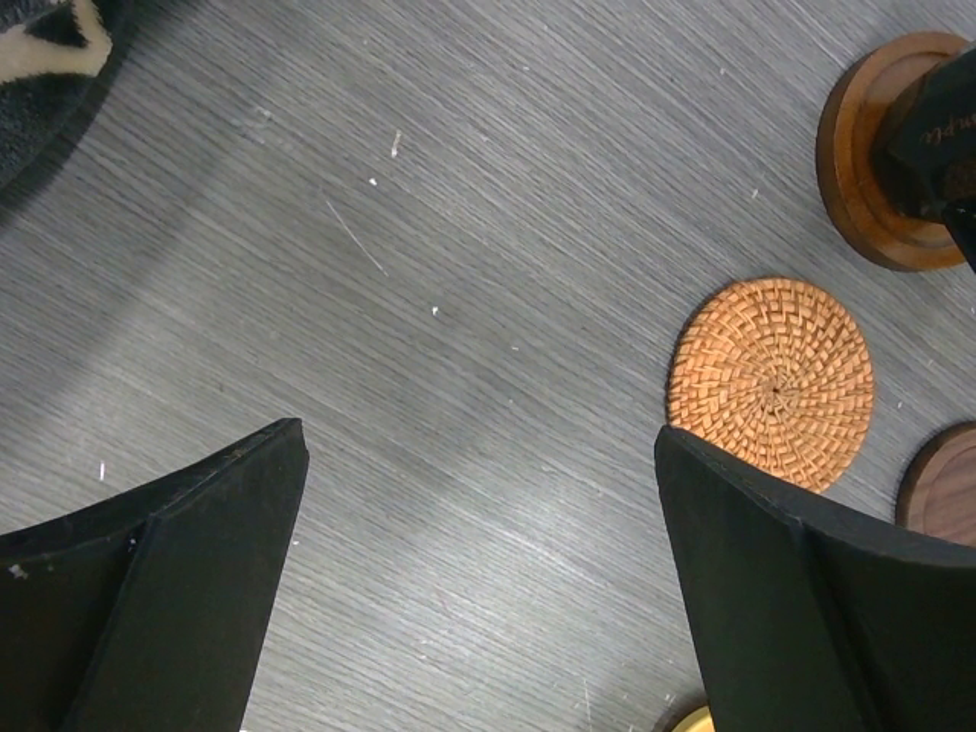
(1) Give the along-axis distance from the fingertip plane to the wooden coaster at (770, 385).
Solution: 85 mm.
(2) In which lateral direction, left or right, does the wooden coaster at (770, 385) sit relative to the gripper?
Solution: Right.
